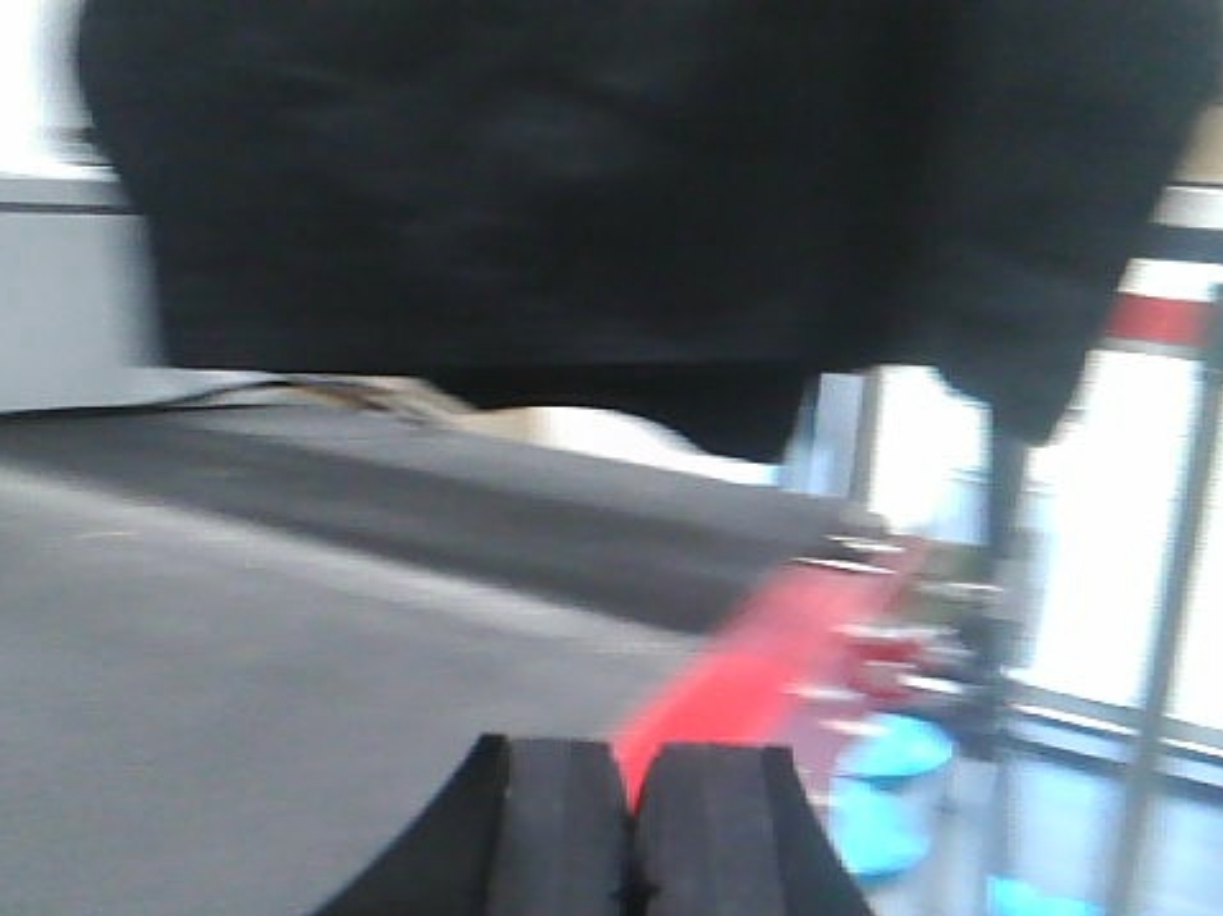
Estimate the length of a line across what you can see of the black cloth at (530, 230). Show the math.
Real span ≈ 56.2 cm
Endpoints: (147, 230), (1147, 230)
Span in pixels = 1147 − 147 = 1000 px
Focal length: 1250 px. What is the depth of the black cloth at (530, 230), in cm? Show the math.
Depth = focal length × real span / span in pixels = 1250 × 56.2 / 1000 = 70.2 cm
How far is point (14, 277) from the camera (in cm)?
79.1
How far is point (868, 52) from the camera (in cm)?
60.7
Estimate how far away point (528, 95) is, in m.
0.66
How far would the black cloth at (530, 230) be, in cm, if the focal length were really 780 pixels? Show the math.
Depth = focal length × real span / span in pixels = 780 × 56.2 / 1000 = 43.8 cm
